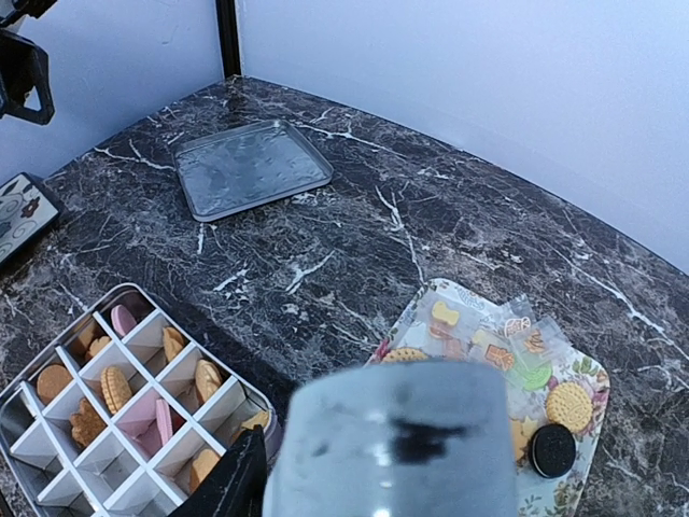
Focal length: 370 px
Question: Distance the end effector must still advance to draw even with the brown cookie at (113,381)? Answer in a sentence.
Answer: The forward offset of the brown cookie at (113,381) from the gripper's fingertips along the gripper's pointing direction is 10 cm.

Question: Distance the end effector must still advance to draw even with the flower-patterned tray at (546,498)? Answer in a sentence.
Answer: The forward offset of the flower-patterned tray at (546,498) from the gripper's fingertips along the gripper's pointing direction is 5 cm.

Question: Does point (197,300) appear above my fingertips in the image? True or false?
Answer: True.

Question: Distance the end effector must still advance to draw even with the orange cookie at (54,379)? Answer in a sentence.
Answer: The forward offset of the orange cookie at (54,379) from the gripper's fingertips along the gripper's pointing direction is 10 cm.

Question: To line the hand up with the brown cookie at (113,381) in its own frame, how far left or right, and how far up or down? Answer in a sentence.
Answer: To center the brown cookie at (113,381) on the tool axis, the gripper moves 16 cm left and 9 cm down.

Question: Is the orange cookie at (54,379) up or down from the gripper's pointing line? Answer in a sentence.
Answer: For pointing at the orange cookie at (54,379), the required vertical shift in the end effector's frame is down.

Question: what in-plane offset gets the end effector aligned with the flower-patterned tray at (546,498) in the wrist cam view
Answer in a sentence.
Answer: The sideways and vertical offset from the gripper's axis to the flower-patterned tray at (546,498) is 17 cm right and 18 cm down.

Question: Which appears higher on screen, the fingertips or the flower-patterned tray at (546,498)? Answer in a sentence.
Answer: The fingertips are higher in the image.

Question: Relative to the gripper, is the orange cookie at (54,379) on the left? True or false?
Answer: True.

